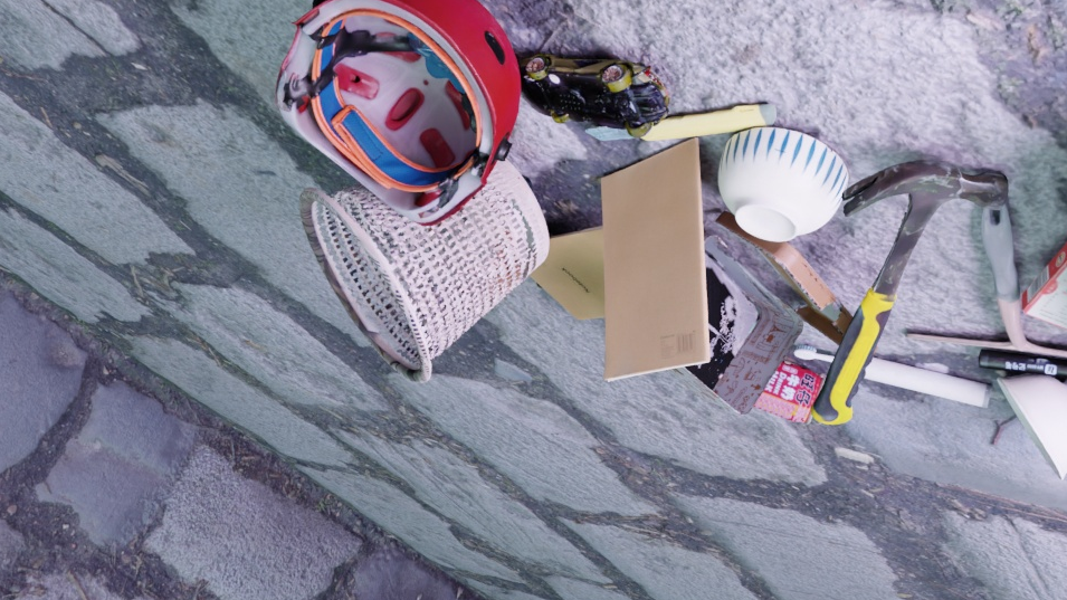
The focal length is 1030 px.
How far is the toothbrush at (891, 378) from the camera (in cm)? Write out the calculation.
Edges: (795, 349), (989, 396)
Actual span across the view ≈ 22.5 cm
Apparent span = √((989 - 795)² + (396 - 349)²) = 200 px
Distance = focal length · actual span / apparent span = 1030 · 22.5 / 200 = 115.9 cm
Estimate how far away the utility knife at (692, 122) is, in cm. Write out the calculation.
Edges: (593, 137), (776, 110)
Actual span across the view ≈ 16.9 cm
Apparent span = √((776 - 593)² + (137 - 110)²) = 185 px
Distance = focal length · actual span / apparent span = 1030 · 16.9 / 185 = 94.1 cm
